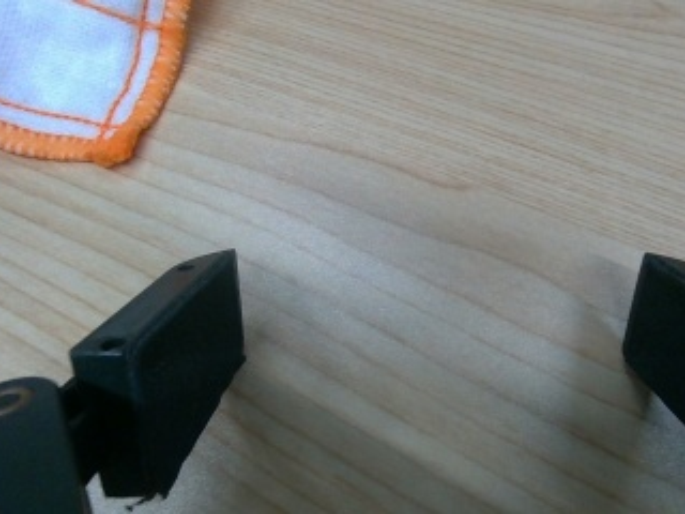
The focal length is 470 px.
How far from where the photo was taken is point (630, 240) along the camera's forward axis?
10.6 centimetres

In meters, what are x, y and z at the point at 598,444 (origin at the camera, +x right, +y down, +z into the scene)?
(0.050, 0.037, 0.087)

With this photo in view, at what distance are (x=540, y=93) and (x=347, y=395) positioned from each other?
3.94 inches

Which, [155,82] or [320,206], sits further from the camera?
[155,82]

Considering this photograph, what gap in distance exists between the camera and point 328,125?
0.130 meters

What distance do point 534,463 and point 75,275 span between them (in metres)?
0.109

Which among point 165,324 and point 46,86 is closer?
point 165,324

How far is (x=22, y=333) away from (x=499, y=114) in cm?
12.9

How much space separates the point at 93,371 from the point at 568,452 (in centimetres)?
8.3

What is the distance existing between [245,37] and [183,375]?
0.116m

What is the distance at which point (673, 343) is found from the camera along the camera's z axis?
0.232ft

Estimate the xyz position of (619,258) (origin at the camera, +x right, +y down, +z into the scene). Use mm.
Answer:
(66, 0, 104)

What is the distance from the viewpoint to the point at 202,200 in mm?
122

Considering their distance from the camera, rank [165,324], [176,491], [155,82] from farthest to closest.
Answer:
[155,82] > [176,491] > [165,324]

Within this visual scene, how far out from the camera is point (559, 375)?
0.093m

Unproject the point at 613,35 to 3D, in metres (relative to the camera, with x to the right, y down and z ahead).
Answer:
(0.085, -0.070, 0.138)

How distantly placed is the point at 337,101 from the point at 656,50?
0.327 ft

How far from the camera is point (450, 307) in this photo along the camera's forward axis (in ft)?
0.336

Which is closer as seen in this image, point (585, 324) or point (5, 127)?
point (585, 324)

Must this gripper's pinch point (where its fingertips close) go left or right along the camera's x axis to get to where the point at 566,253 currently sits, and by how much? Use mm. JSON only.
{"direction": "right", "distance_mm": 33}

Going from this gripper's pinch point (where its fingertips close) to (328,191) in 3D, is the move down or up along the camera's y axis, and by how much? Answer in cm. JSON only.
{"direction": "up", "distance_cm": 2.3}

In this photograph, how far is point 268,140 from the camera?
129 mm

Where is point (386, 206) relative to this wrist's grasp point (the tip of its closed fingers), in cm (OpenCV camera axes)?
(-0.8, -1.9, 0.5)

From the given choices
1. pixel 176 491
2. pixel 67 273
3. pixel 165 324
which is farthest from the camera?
pixel 67 273

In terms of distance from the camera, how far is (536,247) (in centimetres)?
10.7

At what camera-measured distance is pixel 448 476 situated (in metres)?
0.087

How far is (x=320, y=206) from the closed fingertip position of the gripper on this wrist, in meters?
0.032
